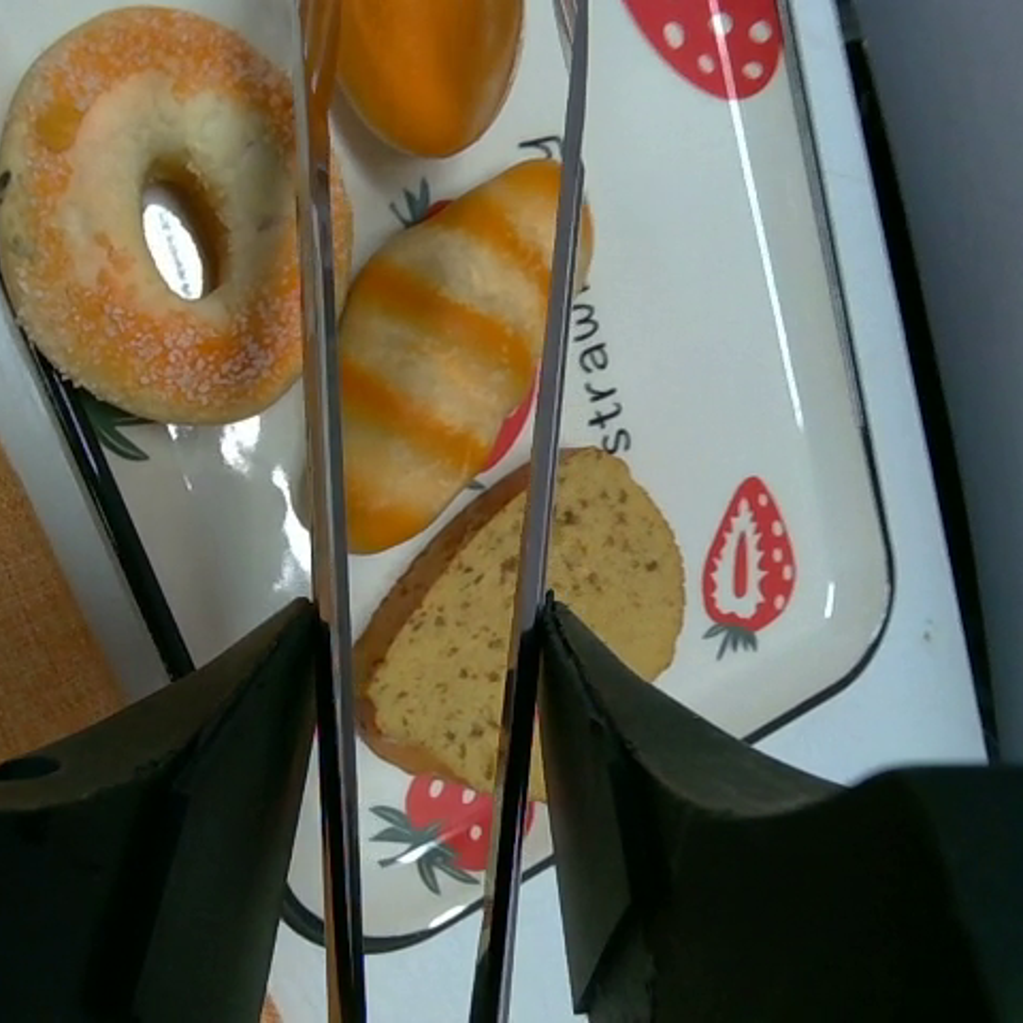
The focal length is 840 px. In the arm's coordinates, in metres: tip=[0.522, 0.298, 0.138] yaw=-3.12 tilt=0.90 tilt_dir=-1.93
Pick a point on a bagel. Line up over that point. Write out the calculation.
Bagel: pixel (148, 96)
Spot straight below the gripper: (283, 553)
Gap right in the image ≈ -0.040 m
Gap up in the image ≈ 0.109 m
Image right, in the arm's axes = (cos(yaw), sin(yaw)) = (cos(-3.12), sin(-3.12)) = (-1.000, -0.022)
Image up, in the arm's axes = (-sin(yaw), cos(yaw)) = (0.022, -1.000)
Move = gap right · image right + gap up · image up = -0.040 · (-1.000, -0.022) + 0.109 · (0.022, -1.000) = (0.042, -0.108) m
New position = tip + move = (0.522, 0.298) + (0.042, -0.108) = (0.564, 0.190) m
Length of the move = √(0.042² + (-0.108)²) = 0.116 m
Already lined up (within 0.02 m)? 0.116 ≥ 0.02, so no
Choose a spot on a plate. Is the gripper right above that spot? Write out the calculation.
Plate: pixel (710, 374)
Spot straight below the gripper: (283, 553)
Gap right in the image ≈ 0.154 m
Gap up in the image ≈ 0.061 m
Image right, in the arm's axes = (cos(yaw), sin(yaw)) = (cos(-3.12), sin(-3.12)) = (-1.000, -0.022)
Image up, in the arm's axes = (-sin(yaw), cos(yaw)) = (0.022, -1.000)
Move = gap right · image right + gap up · image up = 0.154 · (-1.000, -0.022) + 0.061 · (0.022, -1.000) = (-0.153, -0.064) m
New position = tip + move = (0.522, 0.298) + (-0.153, -0.064) = (0.369, 0.234) m
Length of the move = √((-0.153)² + (-0.064)²) = 0.166 m
Lined up (within 0.02 m)? 0.166 ≥ 0.02, so no
